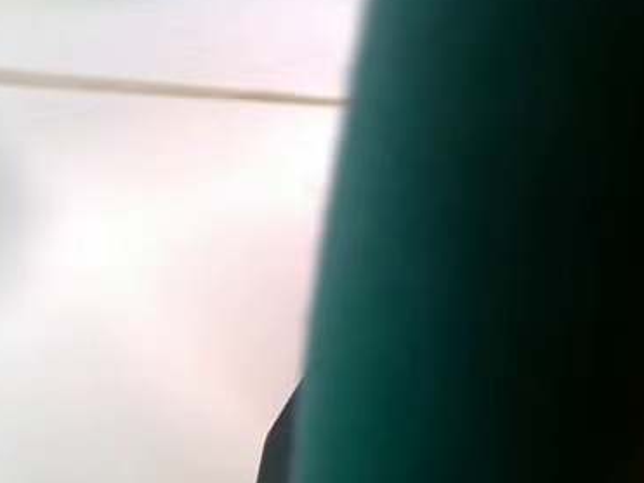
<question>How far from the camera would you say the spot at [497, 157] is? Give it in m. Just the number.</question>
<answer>0.052</answer>
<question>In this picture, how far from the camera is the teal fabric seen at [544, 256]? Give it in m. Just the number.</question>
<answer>0.051</answer>
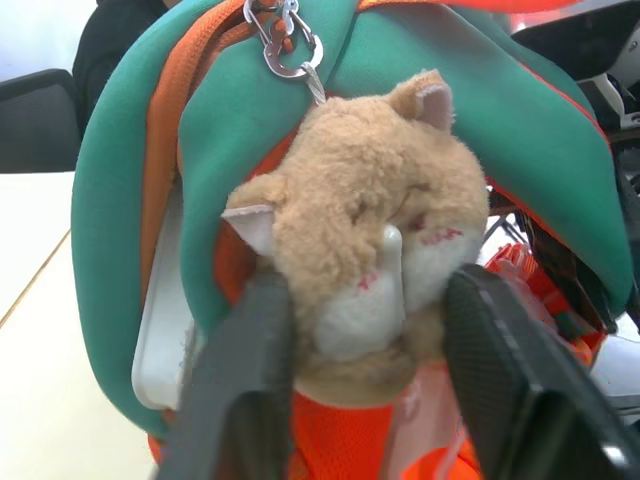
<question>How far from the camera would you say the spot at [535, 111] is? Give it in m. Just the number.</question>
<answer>0.114</answer>
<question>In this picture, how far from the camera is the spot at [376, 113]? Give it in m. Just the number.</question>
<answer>0.088</answer>
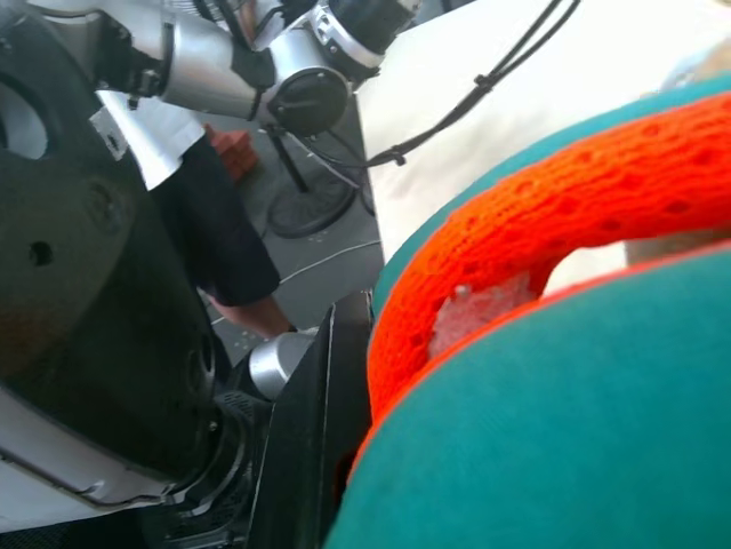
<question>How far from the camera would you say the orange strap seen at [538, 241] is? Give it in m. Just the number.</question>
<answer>0.060</answer>
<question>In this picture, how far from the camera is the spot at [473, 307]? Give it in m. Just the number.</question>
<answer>0.064</answer>
